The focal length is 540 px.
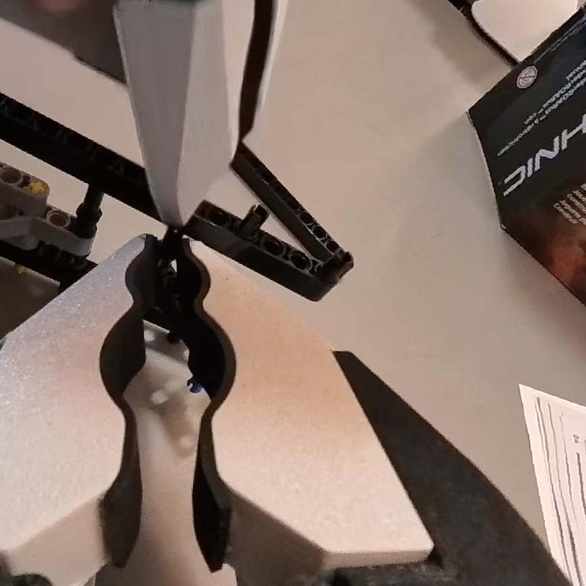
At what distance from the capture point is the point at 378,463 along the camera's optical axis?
79 millimetres

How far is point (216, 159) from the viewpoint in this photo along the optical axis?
0.365 ft

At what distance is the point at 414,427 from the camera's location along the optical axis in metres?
0.09

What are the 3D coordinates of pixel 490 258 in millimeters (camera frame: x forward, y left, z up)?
(290, -89, 17)

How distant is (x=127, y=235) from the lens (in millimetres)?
193

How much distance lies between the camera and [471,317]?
0.853 feet

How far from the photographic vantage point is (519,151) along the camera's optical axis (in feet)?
1.02

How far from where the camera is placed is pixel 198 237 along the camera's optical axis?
0.14 m

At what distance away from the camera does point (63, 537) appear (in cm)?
6.2

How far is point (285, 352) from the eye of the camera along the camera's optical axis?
9.6 cm
